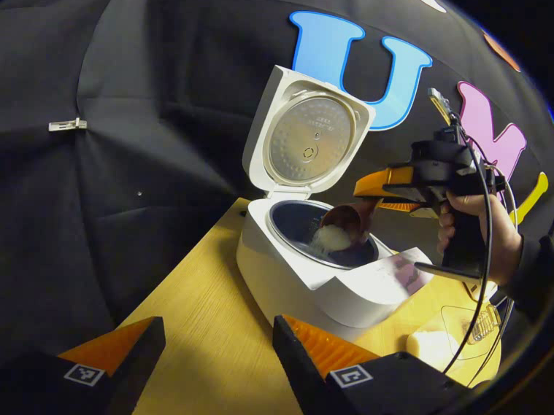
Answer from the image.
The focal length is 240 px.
depth from camera for the wooden table at (x=206, y=379) -> 8 inches.
depth from camera for the white rice cooker at (x=316, y=277) -> 11 inches.
depth from camera for the spot at (x=90, y=66) -> 13 inches.
depth from camera for the spot at (x=281, y=165) -> 16 inches.
depth from camera for the spot at (x=186, y=134) -> 22 inches.
depth from camera for the spot at (x=355, y=309) -> 8 inches.
Range to the spot at (x=36, y=184)? -> The spot at (x=36, y=184) sits about 13 inches away.
